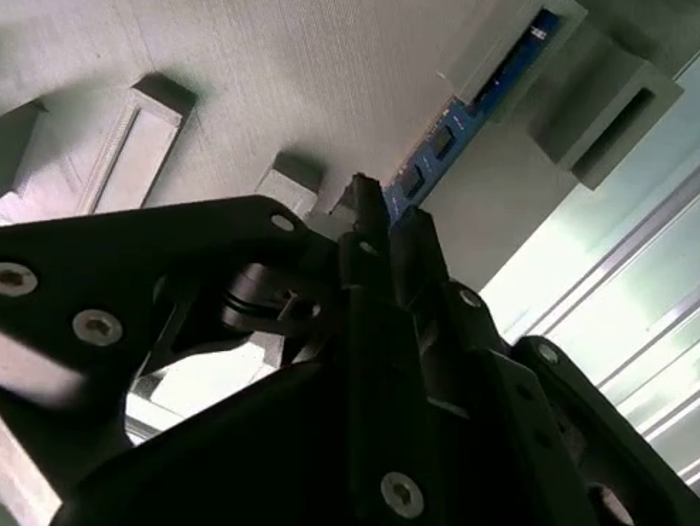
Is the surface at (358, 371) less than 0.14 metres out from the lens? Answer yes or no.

yes

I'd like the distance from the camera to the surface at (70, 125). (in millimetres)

179 millimetres or so.

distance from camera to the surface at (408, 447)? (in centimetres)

It's 7.5 centimetres away.

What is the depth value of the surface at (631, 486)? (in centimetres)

Estimated at 9.8 centimetres.

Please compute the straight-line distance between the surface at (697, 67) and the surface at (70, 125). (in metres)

approx 0.199 metres

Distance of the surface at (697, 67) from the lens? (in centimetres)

The camera is 17.4 centimetres from the surface at (697, 67).

